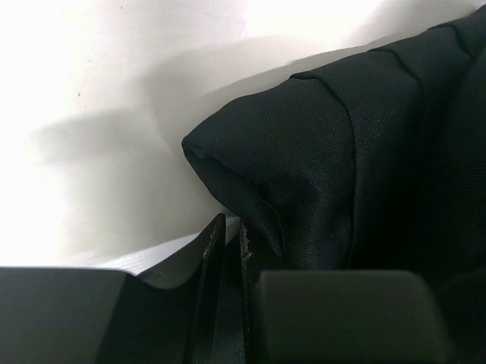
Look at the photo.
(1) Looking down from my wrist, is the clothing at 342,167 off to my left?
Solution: no
